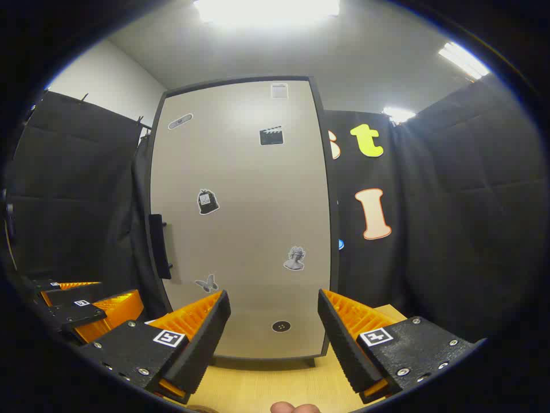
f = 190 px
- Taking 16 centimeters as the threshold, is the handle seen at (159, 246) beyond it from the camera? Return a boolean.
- true
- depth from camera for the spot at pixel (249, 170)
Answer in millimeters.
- 330 millimeters
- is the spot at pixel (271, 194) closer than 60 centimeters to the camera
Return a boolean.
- true
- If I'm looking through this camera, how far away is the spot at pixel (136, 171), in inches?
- 38.7 inches
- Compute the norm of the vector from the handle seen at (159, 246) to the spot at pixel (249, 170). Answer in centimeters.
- 24.4 centimeters
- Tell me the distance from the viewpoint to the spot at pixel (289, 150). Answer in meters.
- 0.327 meters
